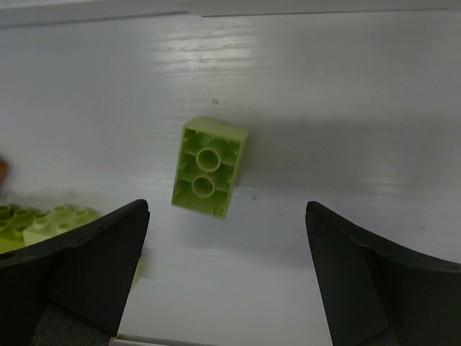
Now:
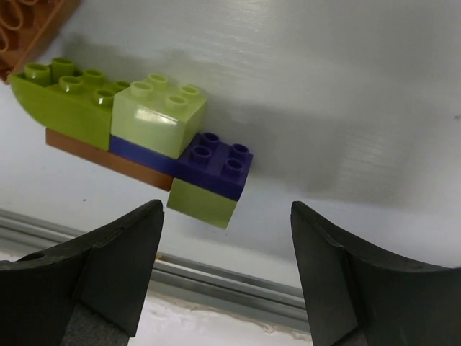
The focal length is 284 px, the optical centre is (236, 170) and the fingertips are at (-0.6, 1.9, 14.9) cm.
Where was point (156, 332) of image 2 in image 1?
out of view
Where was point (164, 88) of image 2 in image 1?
[61, 216]
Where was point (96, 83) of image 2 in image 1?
[21, 221]
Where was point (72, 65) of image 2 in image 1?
[8, 210]
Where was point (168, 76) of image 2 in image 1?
[70, 204]
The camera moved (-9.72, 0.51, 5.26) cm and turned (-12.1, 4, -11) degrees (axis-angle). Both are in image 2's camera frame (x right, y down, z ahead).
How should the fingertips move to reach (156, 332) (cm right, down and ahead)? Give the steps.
In image 1: out of view, so can't triangulate
Estimated depth ≈ 25.4 cm
Right of the camera ≈ -7.3 cm
Down from the camera ≈ 14.7 cm
Offset = (right, down, depth) − fingertips = (-7.3, 14.7, 25.4) − (-0.6, 1.9, 14.9) = (-6.7, 12.8, 10.5) cm
Would the fingertips close on that exact spot? no
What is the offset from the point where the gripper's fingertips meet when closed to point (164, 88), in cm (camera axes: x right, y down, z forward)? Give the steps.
In image 1: (61, 216)
Lens distortion: small
Without the rotation = (61, 216) rotated by (12.1, -4, 11) degrees = (32, 119)
Shift in x = 32 − 164 = -132 px
Pixels from centre = 32 − 236 = -204 px
Depth = (focal length × move right − pixels from centre × move ahead) / shift = (284 × (-9.72) − (-204) × 5.26) / (-132) = (-2760.48 − (-1073.04)) / (-132) = -1687.44 / (-132) = 12.8 cm
Right of the camera = (x − centre x) × depth / focal length = (164 − 236) × 12.8 / 284 = -3.2 cm
Down from the camera = (y − centre y) × depth / focal length = (88 − 170) × 12.8 / 284 = -3.7 cm
Offset = (right, down, depth) − fingertips = (-3.2, -3.7, 12.8) − (-0.6, 1.9, 14.9) = (-2.6, -5.6, -2.1) cm
Would the fingertips close on that exact spot? no
